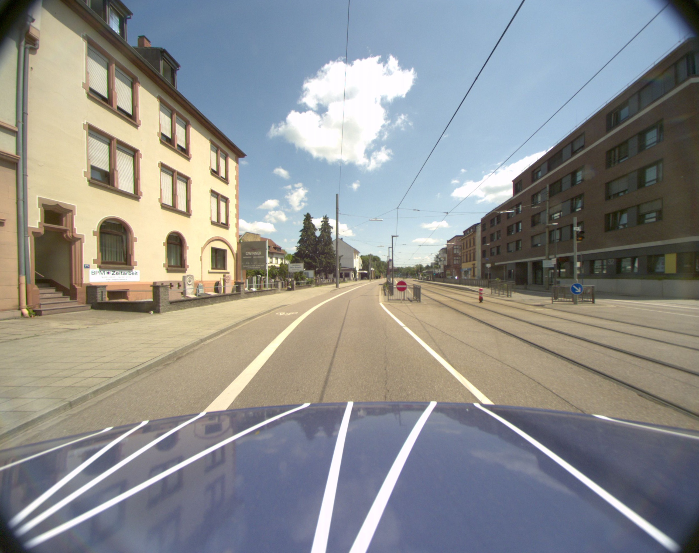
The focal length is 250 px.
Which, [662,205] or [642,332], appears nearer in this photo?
[642,332]

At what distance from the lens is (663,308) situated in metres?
12.0

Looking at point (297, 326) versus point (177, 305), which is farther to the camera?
point (177, 305)

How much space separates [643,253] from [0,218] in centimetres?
3579

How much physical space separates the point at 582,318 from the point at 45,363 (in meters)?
15.4

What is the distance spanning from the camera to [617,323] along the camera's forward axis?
845 centimetres

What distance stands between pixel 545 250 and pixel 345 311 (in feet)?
110

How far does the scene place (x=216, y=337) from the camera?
681 centimetres

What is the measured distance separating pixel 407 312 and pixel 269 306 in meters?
7.18

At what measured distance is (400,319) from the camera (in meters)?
9.08

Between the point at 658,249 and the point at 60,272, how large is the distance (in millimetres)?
35207

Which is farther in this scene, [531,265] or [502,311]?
[531,265]

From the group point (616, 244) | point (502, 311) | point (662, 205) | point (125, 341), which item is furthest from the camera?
point (616, 244)

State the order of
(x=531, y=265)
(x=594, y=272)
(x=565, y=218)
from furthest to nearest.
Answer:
(x=531, y=265) > (x=565, y=218) > (x=594, y=272)

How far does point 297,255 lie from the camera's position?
58.0 m

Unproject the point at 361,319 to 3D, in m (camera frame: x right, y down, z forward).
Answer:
(0.40, 1.50, 9.31)

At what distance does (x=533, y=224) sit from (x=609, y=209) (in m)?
12.8

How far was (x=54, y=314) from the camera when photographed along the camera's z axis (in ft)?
26.8

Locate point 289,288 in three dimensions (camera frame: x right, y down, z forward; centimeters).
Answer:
(-606, 93, 2425)

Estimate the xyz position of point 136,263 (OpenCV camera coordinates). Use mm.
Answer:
(-9879, -714, 11287)

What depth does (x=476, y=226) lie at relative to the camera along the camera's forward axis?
198 feet

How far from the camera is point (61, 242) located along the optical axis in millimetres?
8863

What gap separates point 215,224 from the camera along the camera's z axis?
1703cm
